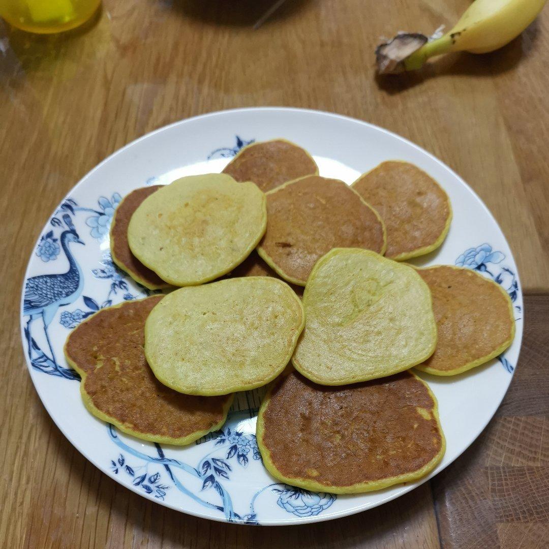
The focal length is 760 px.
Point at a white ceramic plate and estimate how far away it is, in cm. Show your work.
Position in the image: (232, 450)
Edge pixels: (25, 350), (513, 266)
Span in pixels = sqrt((513 - 25)^2 + (350 - 266)^2) = 495 px
Actual span ≈ 26.9 cm
Distance = focal length * actual span / span in pixels = 760 * 26.9 / 495 = 41.3 cm
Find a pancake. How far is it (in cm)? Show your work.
Position in the image: (349, 433)
Edge pixels: (256, 435), (441, 432)
Span in pixels = sqrt((441 - 256)^2 + (435 - 432)^2) = 185 px
Actual span ≈ 9.2 cm
Distance = focal length * actual span / span in pixels = 760 * 9.2 / 185 = 37.8 cm
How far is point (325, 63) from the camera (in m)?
0.543
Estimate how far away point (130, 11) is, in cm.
56.9
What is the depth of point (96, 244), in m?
0.429
